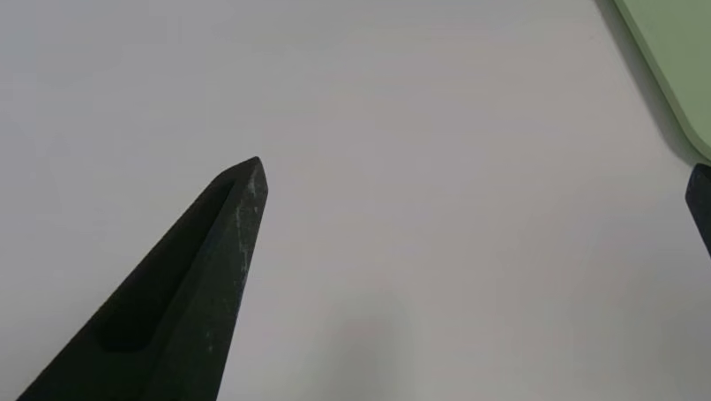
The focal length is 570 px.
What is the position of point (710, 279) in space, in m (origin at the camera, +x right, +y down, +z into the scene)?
(0.167, 0.037, 0.247)

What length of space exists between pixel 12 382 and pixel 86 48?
19.3cm

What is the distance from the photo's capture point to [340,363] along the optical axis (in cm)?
24.3

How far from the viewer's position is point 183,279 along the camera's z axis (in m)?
0.090

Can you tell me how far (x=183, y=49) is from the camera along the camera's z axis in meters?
0.347

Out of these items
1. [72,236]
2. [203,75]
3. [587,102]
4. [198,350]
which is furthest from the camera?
[203,75]

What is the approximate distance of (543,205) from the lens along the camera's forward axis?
0.901ft

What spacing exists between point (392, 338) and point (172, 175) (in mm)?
140

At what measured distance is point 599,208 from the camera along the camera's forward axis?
271 mm

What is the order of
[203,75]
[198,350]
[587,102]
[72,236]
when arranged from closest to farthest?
[198,350] < [72,236] < [587,102] < [203,75]

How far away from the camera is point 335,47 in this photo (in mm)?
341

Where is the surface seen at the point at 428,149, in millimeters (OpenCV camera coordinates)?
(39, -27, 297)

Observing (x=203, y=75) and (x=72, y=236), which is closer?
(x=72, y=236)

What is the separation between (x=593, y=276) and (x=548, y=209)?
1.57 inches

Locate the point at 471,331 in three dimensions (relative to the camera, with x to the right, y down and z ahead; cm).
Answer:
(5.1, 5.7, 24.4)

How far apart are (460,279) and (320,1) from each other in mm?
205

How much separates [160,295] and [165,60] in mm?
283

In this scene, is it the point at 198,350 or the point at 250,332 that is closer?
the point at 198,350

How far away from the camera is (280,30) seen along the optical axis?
0.351 meters

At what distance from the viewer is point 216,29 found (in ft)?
1.164

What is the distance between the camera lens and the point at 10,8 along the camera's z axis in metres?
0.374

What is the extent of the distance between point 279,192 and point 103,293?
89mm

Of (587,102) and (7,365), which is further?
(587,102)
